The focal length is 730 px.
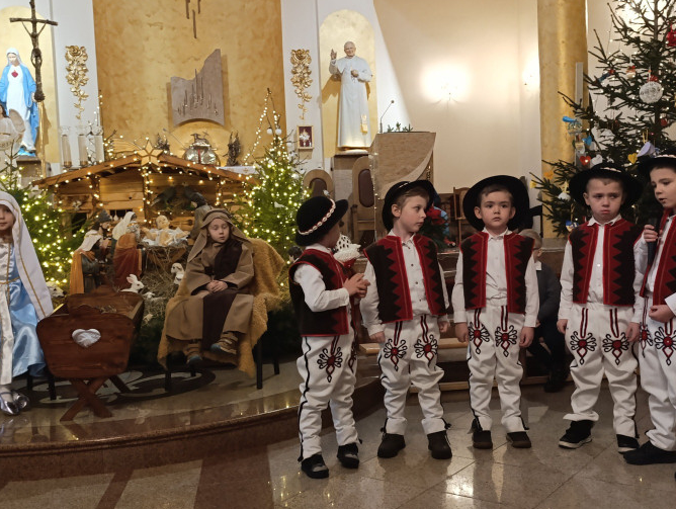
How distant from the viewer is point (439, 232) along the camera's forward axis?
826cm

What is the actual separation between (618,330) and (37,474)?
12.0 ft

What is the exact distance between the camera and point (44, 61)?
14871mm

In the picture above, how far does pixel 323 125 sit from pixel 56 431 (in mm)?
11649

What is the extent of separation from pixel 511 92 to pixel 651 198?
1156cm

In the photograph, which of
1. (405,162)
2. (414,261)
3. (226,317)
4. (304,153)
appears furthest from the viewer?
(304,153)

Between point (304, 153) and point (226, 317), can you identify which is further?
point (304, 153)

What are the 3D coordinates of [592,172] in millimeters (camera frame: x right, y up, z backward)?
(1517, 487, -4331)

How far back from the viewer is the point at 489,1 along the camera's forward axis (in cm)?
1688

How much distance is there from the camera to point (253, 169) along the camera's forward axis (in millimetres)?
14103

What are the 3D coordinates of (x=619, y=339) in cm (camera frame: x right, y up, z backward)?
(167, -51, -428)

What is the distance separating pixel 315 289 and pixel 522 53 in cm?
1403

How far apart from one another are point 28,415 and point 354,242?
6959mm

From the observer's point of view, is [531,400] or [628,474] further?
[531,400]

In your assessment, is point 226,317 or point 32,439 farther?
point 226,317

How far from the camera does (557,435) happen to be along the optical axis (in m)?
4.83

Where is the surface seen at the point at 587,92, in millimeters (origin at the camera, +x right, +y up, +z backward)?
(2352, 1523, -6878)

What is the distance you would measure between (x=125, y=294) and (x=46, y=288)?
62 centimetres

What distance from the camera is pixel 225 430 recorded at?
485cm

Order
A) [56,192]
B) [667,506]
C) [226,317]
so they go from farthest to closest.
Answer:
[56,192], [226,317], [667,506]

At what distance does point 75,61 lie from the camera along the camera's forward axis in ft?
48.8

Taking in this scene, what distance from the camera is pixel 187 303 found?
5.90 meters

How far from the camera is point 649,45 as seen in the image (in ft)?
19.6
